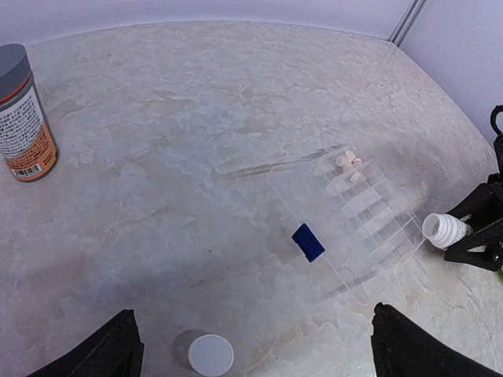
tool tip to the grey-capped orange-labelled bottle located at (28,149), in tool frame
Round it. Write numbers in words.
left: seventeen centimetres, up: four centimetres, forward: ten centimetres
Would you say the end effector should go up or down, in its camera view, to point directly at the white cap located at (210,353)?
down
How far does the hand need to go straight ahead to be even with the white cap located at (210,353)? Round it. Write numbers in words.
three centimetres
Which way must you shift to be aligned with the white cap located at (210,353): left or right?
left
